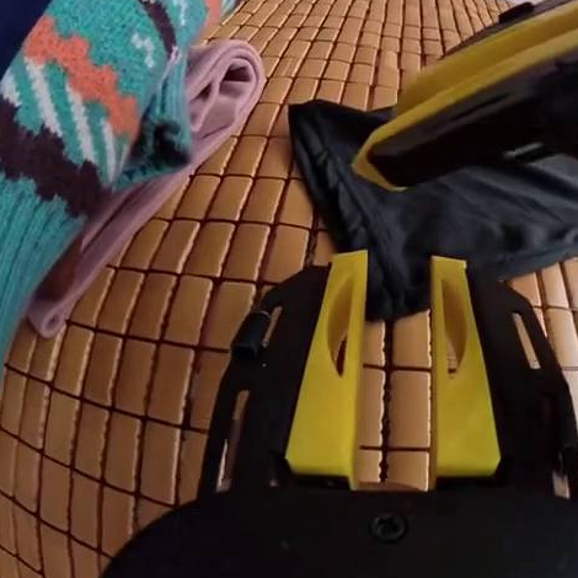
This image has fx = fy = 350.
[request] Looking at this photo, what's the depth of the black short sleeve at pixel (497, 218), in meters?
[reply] 0.20
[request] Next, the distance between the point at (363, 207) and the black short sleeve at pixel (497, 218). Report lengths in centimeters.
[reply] 9
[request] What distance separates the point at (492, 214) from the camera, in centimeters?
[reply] 20
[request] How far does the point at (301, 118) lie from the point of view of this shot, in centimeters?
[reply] 24
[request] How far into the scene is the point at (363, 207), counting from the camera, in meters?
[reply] 0.20
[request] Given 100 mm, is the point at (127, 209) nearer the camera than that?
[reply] Nope.
